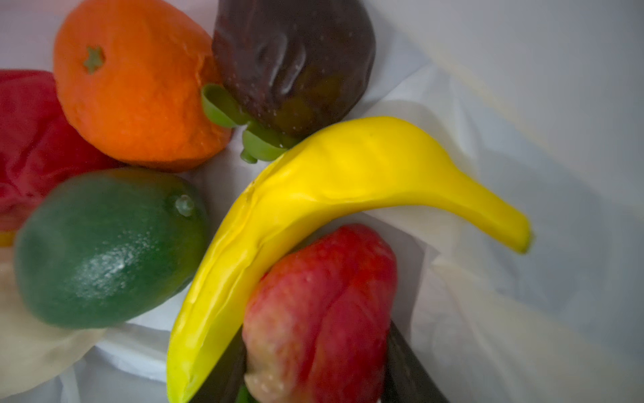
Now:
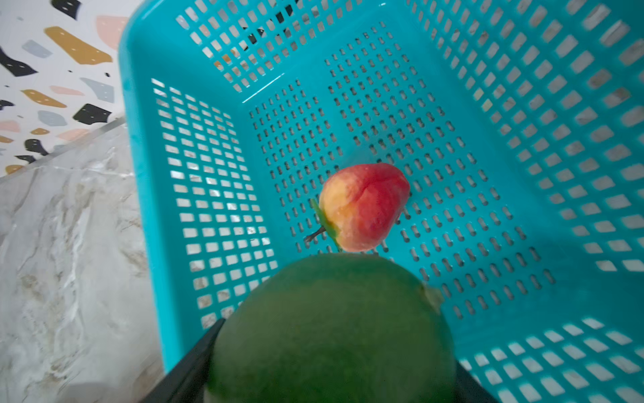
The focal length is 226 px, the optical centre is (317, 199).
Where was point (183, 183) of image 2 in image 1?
out of view
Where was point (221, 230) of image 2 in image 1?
out of view
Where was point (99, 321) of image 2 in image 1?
out of view
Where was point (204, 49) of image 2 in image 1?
out of view
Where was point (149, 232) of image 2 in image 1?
out of view
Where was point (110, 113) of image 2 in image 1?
out of view
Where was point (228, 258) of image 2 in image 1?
out of view
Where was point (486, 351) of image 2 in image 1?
out of view
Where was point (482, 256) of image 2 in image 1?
out of view
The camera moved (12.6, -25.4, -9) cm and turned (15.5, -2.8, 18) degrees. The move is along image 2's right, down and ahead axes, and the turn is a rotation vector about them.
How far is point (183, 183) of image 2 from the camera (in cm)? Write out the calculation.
Same point in image 1: out of view, so can't triangulate
Depth ≈ 16.2 cm
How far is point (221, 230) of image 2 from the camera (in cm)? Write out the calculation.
Same point in image 1: out of view, so can't triangulate
Depth ≈ 17.1 cm
